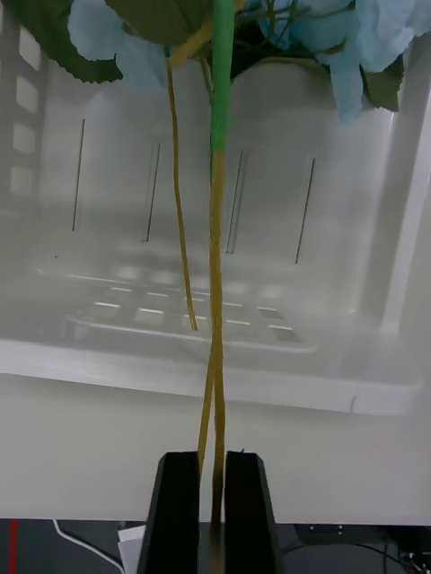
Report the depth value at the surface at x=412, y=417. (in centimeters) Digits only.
29.2
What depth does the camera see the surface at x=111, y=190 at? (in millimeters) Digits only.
241
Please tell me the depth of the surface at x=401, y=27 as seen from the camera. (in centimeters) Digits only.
15.7
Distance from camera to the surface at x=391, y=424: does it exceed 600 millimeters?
no
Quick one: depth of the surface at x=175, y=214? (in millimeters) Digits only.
246
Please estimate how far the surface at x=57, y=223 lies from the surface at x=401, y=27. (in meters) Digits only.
0.222
